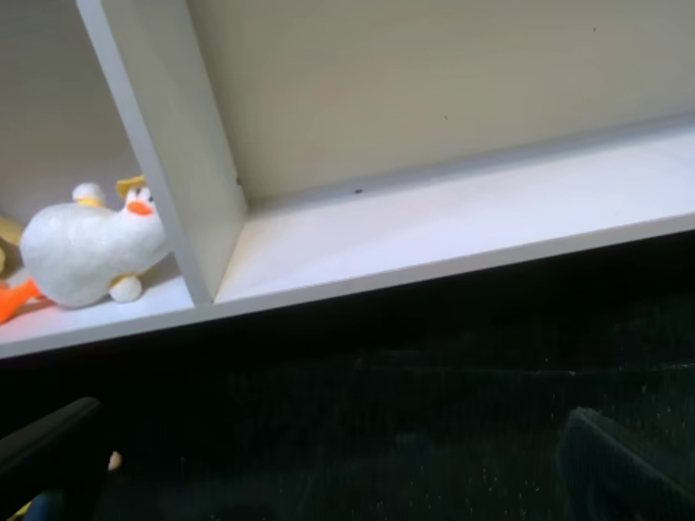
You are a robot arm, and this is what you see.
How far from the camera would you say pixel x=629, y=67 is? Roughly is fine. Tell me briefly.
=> The depth at pixel x=629, y=67 is 45 centimetres.
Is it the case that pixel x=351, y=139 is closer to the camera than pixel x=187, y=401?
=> No
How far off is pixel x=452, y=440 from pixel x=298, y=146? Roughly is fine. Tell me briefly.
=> The 3D distance between pixel x=298, y=146 and pixel x=452, y=440 comes to 30 centimetres.
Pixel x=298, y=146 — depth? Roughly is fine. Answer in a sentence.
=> In this image, the depth of pixel x=298, y=146 is roughly 46 centimetres.
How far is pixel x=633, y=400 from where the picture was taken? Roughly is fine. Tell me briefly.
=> Pixel x=633, y=400 appears at a camera distance of 29 centimetres.
